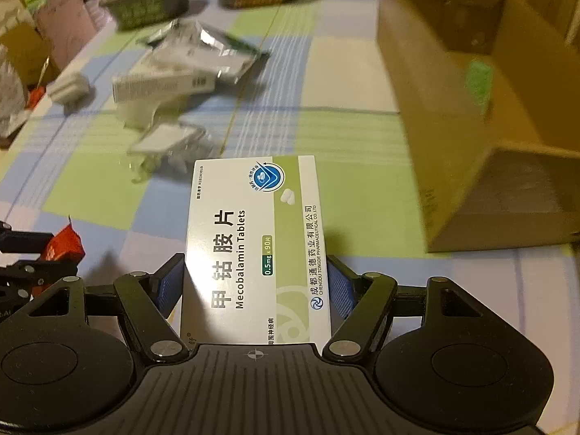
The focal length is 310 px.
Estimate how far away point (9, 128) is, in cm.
84.4
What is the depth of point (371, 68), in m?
0.366
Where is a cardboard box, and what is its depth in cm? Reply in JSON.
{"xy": [472, 117], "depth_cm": 13.6}
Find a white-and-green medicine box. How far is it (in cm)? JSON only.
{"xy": [256, 248], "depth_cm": 13.3}
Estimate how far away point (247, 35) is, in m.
0.457
